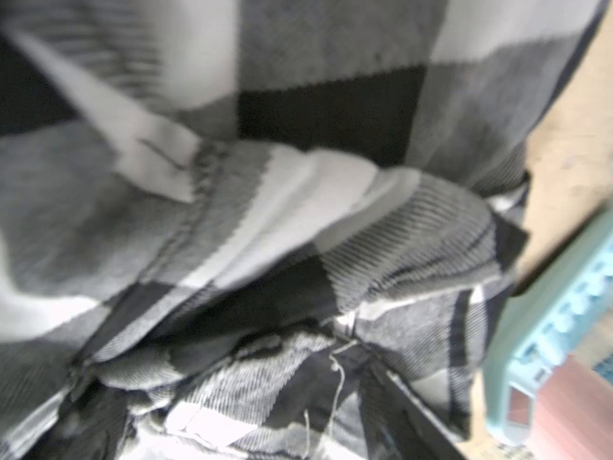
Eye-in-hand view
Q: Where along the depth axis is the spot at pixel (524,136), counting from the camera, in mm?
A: 108 mm
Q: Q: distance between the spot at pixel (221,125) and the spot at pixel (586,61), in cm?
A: 12.2 cm
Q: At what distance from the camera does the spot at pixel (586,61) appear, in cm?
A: 11.5 cm
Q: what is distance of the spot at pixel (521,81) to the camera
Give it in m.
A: 0.095 m
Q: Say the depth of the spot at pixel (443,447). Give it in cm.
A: 7.3 cm
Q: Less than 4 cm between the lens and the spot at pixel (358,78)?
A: nope
